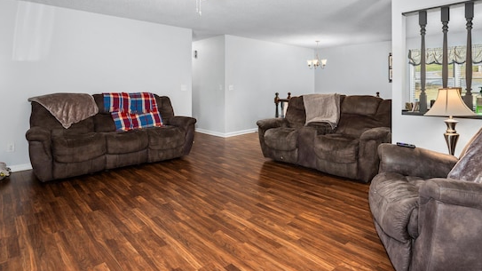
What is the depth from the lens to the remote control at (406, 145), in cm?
225.3
